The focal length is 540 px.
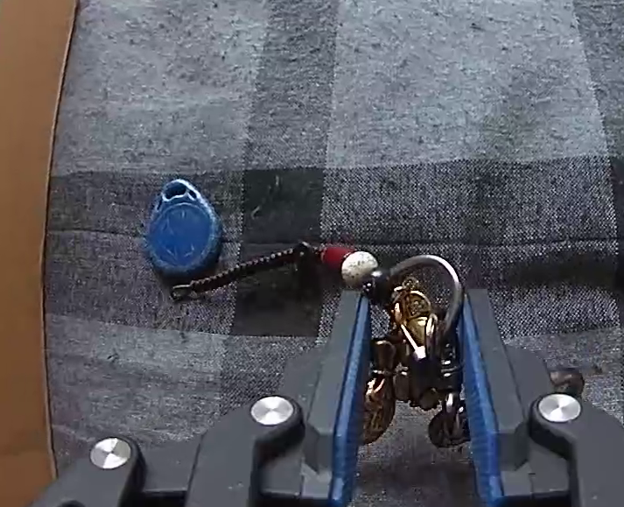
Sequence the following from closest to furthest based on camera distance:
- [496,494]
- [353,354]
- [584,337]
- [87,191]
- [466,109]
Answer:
[496,494]
[353,354]
[584,337]
[466,109]
[87,191]

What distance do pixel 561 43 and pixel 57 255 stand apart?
196mm

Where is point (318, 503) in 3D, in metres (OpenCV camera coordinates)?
(0.000, 0.035, 0.070)

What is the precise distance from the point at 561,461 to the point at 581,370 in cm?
7.7

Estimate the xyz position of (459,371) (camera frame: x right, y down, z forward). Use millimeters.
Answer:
(31, 26, 112)

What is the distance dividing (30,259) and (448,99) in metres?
0.157

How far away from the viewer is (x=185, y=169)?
0.182 meters

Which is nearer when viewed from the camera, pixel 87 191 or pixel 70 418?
pixel 70 418

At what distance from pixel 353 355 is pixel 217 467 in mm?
35

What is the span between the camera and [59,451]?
16.6 centimetres

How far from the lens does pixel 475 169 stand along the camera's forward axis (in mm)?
157

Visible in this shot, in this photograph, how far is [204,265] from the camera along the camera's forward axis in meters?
0.170

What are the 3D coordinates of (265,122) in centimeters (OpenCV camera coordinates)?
(-1.6, -4.4, 17.8)

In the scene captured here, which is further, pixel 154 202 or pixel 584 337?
pixel 154 202

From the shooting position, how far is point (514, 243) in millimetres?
149

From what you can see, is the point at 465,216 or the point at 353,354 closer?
the point at 353,354

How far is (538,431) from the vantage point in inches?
2.91

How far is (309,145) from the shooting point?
0.172 metres

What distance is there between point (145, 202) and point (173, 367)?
2.25 inches

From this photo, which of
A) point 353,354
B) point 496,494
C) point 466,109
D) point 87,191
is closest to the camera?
point 496,494

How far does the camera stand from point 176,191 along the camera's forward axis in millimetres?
179

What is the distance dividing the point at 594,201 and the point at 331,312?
0.281ft

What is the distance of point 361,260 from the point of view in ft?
0.427
